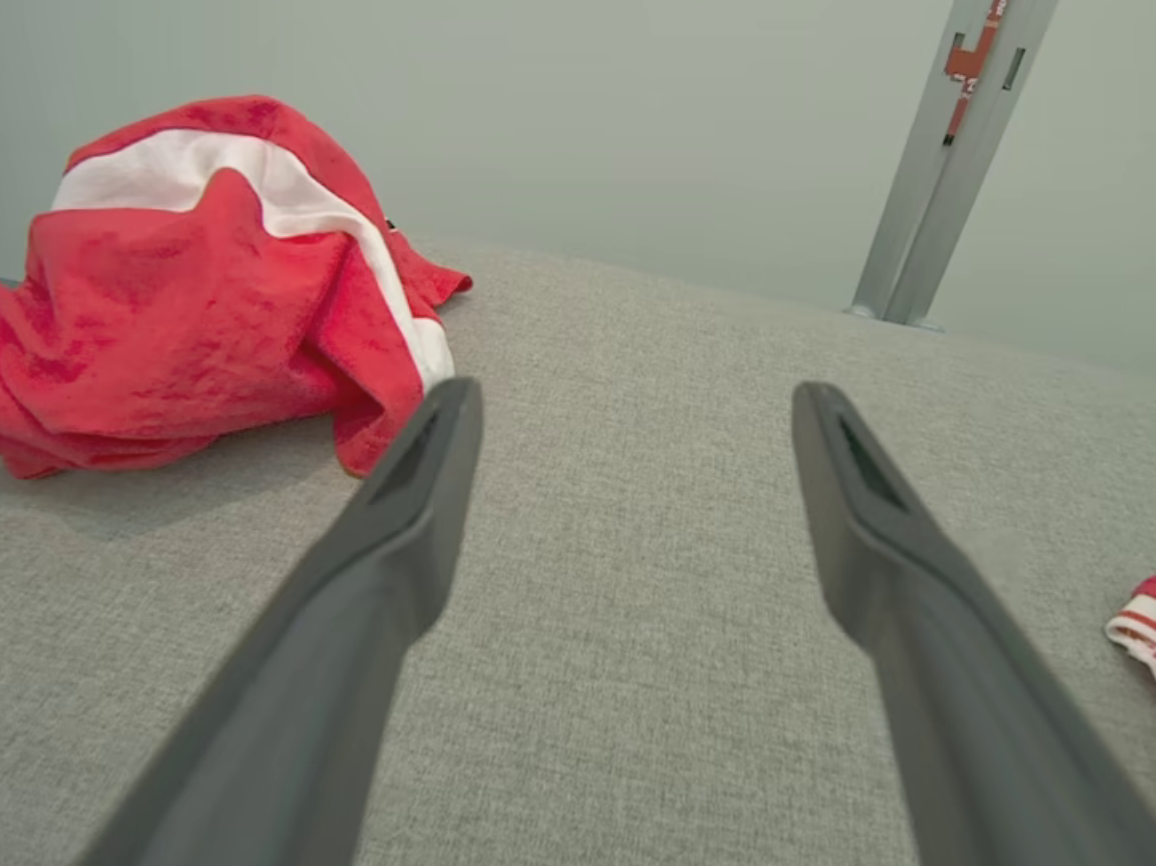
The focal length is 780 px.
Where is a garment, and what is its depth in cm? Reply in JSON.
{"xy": [218, 312], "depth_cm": 23.9}
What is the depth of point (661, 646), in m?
0.23
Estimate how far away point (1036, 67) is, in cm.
65.4
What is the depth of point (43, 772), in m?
0.18
